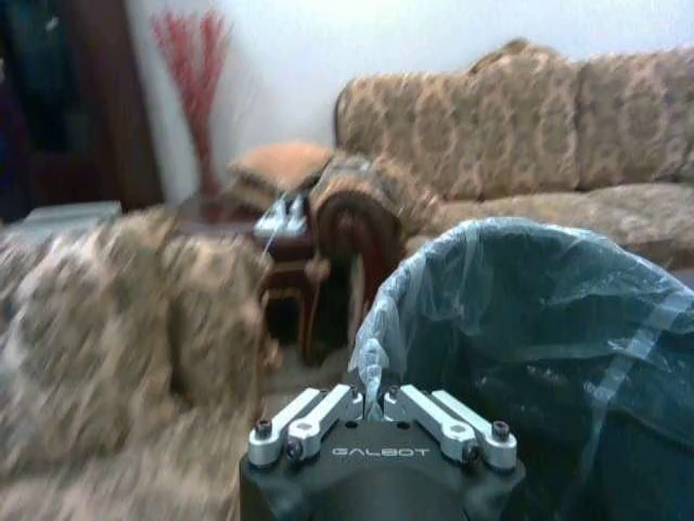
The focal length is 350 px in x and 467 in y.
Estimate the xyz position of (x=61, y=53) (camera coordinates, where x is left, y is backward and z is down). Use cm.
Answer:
(138.9, -167.1, -74.9)

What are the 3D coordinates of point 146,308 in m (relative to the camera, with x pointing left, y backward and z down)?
(0.467, -0.796, 0.077)

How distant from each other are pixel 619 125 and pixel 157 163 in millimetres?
2676

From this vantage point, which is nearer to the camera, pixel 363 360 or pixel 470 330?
pixel 363 360

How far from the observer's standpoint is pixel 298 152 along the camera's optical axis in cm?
185.7

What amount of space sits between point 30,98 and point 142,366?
5.402ft

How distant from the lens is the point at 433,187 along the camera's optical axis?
1904mm

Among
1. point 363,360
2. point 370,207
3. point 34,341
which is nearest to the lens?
point 363,360

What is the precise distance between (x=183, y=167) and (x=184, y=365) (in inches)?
65.38

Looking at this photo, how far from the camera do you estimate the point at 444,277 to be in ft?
0.807

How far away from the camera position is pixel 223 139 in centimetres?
218.3

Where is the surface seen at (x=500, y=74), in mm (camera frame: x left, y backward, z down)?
(-790, -1869, -755)

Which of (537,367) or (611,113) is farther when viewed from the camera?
(611,113)

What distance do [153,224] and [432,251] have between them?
2.649 ft

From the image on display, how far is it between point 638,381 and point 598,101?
2.132 meters

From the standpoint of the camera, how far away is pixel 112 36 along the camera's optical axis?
182.0 centimetres

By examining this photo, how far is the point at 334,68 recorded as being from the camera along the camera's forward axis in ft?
6.851

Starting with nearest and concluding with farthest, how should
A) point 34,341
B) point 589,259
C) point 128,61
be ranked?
point 589,259
point 34,341
point 128,61

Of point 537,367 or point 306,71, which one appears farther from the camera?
point 306,71

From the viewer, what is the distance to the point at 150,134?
2.134m

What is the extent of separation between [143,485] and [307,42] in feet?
6.191

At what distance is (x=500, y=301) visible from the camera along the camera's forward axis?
25.4cm

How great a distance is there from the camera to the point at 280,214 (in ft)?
5.053
